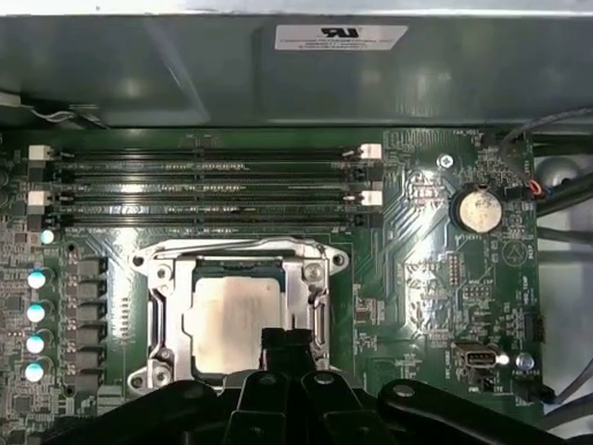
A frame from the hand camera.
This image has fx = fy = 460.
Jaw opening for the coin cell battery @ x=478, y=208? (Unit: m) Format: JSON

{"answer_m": 0.024}

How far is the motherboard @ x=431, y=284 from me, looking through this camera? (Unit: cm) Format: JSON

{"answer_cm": 21.5}

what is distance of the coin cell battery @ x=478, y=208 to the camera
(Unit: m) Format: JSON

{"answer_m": 0.211}

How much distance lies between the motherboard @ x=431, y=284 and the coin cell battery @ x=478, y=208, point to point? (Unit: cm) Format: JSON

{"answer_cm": 4.2}

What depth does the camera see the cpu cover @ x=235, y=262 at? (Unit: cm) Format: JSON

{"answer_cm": 21.1}

